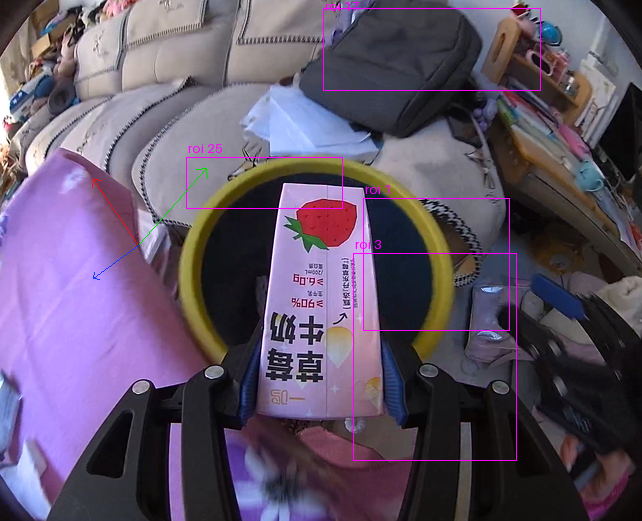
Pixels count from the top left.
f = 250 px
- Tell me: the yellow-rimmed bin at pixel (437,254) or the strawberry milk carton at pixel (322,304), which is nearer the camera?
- the strawberry milk carton
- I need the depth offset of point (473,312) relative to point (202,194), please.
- about 0.249 m
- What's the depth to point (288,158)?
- about 0.249 m
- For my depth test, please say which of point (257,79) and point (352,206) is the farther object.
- point (257,79)
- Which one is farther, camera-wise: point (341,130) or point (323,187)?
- point (341,130)
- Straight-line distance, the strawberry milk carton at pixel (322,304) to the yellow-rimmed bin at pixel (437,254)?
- about 0.155 m
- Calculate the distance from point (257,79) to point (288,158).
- about 0.808 m
